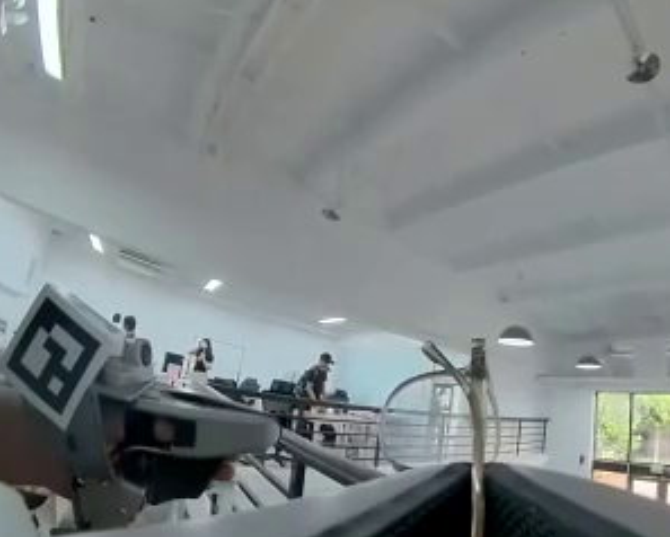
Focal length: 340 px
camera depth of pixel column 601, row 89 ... 200.5cm.
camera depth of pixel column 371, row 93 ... 295.0cm.
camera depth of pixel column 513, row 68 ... 221.2cm.
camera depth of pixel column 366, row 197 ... 474.0cm.
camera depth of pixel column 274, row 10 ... 213.0cm.
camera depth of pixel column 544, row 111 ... 248.0cm.
